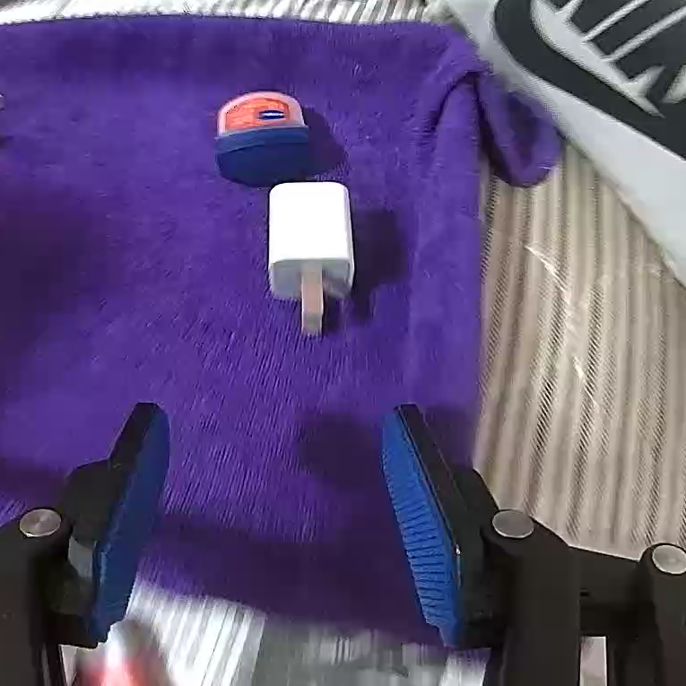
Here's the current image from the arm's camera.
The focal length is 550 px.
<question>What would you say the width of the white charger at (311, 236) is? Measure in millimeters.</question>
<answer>26 millimeters</answer>
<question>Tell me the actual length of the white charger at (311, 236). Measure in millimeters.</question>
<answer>49 millimeters</answer>
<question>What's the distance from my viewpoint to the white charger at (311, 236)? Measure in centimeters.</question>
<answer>16.7 centimeters</answer>
